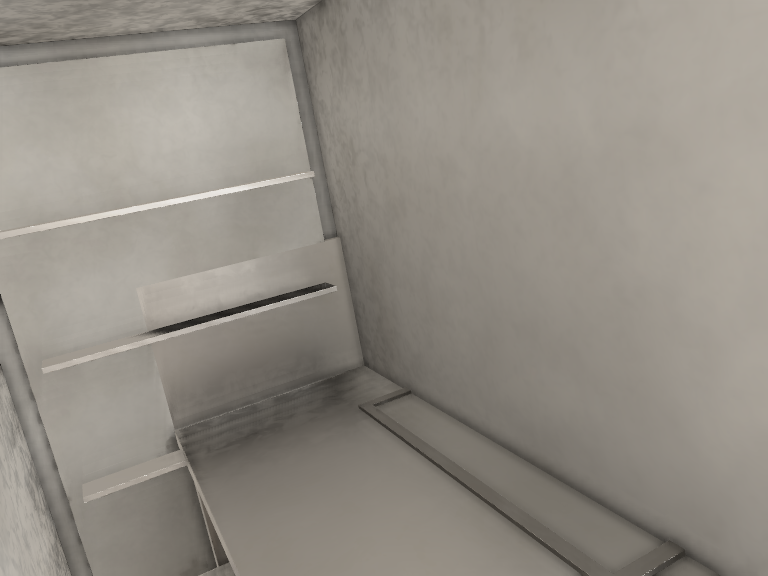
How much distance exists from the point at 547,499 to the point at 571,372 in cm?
25.4

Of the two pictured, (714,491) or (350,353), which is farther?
(350,353)

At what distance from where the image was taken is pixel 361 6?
143.0 cm

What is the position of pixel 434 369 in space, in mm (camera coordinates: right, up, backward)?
(126, -204, -1577)

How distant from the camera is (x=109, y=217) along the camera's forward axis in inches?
58.17

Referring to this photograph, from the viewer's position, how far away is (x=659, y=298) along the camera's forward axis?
0.89 meters

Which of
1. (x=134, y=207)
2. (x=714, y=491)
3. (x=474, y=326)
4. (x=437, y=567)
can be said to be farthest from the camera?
(x=134, y=207)

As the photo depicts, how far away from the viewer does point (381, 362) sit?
187.9cm

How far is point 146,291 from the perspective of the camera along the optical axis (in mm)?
1689

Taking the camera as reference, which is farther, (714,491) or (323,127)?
(323,127)

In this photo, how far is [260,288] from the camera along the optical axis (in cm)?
182.8

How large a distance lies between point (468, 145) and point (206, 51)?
0.86 metres

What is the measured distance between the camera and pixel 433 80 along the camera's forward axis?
1250 mm

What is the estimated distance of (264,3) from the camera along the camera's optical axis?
153.0cm

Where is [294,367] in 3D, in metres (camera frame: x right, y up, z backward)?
(-0.271, -0.240, -1.909)

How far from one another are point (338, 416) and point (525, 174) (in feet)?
2.90

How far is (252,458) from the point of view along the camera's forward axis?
1.53 meters

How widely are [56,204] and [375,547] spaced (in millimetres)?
1131

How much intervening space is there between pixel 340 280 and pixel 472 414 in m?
0.66

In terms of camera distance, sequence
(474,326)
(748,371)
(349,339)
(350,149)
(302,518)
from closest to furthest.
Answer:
(748,371) < (302,518) < (474,326) < (350,149) < (349,339)

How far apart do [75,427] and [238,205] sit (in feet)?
2.39

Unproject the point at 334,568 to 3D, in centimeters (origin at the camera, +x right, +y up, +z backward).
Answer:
(-8.5, -48.1, -108.3)

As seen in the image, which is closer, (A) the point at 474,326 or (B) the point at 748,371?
(B) the point at 748,371
